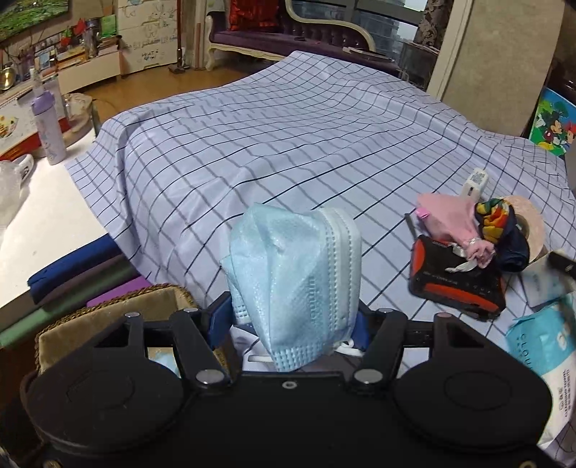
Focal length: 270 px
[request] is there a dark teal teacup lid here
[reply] no
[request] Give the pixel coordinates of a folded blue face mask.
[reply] (299,277)
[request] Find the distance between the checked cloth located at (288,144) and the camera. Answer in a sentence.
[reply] It's roughly 0.401 metres from the lens.
